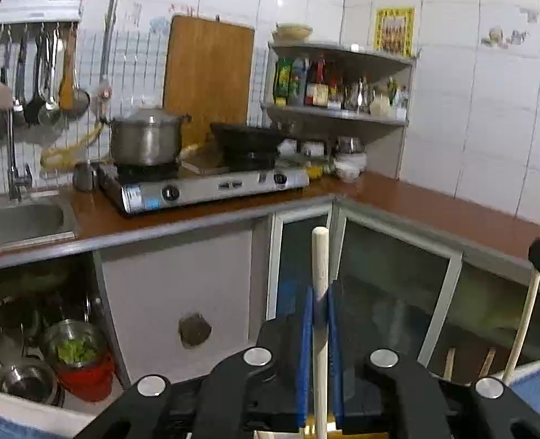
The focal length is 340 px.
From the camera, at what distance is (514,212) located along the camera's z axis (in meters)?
1.238

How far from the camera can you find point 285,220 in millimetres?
1186

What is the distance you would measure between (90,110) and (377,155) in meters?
1.439

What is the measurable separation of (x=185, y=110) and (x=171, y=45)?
29.0 cm

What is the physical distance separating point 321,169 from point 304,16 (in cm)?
89.3

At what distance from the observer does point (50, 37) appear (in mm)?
883

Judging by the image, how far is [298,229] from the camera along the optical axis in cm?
125.5

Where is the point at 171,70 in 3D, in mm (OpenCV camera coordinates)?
(-429, -611, 1284)

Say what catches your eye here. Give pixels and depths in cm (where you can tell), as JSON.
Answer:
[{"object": "pale wooden chopstick", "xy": [319, 407]}, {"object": "steel pot", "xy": [146, 141], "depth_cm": 97.0}]

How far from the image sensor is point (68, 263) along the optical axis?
848 mm

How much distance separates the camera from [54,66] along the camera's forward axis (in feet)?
3.066

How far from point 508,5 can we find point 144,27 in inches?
63.40

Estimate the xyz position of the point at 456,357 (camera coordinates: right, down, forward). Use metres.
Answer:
(0.664, 0.516, 1.035)

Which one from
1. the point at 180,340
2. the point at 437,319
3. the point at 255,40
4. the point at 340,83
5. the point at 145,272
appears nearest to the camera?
the point at 145,272

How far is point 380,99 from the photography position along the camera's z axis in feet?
4.943

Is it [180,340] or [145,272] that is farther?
[180,340]

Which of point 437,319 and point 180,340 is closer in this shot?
point 437,319

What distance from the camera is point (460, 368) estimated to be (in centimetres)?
102.7
